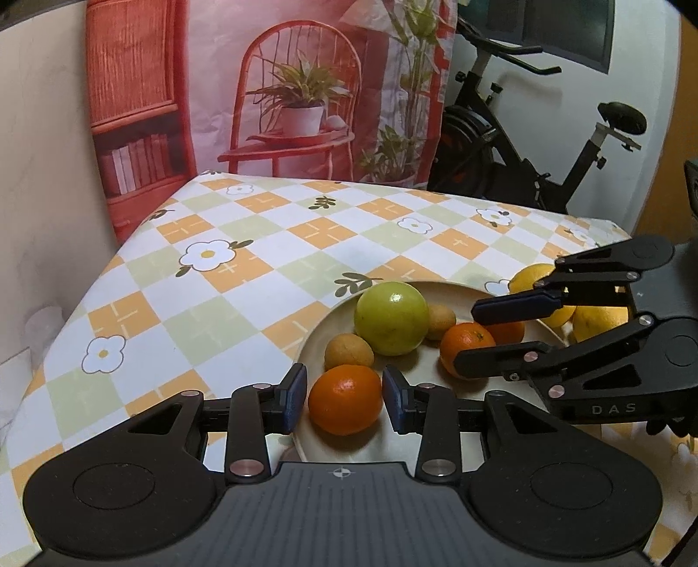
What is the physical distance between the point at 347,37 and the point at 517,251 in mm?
784

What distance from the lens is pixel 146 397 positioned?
0.573 ft

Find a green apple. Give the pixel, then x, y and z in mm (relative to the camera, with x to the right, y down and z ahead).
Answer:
[390,318], at (28, 14, 189)

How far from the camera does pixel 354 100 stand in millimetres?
877

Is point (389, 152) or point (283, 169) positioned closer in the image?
point (283, 169)

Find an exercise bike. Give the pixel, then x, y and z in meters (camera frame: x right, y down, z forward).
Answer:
[497, 134], at (0.659, -0.680, 1.154)

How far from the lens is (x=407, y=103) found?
1031 mm

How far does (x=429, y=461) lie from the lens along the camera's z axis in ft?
0.206

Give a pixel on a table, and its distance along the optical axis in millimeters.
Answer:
(270, 244), 324 millimeters

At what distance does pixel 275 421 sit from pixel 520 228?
1.482ft

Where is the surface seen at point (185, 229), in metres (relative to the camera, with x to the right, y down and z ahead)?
(-0.179, -0.074, 0.339)

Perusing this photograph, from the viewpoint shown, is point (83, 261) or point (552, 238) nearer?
point (552, 238)

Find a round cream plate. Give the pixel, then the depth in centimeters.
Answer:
[314, 344], 19.5 centimeters

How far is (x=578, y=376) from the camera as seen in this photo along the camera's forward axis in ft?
0.355

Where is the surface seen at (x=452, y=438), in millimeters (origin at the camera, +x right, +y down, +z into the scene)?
(27, 36, 72)

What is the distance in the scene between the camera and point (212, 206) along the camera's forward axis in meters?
0.389

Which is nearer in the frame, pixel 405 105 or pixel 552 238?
pixel 552 238

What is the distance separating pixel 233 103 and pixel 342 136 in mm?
388

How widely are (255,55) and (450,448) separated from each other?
82.1 cm

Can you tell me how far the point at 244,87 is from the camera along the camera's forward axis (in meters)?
0.628

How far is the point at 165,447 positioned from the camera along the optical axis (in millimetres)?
61
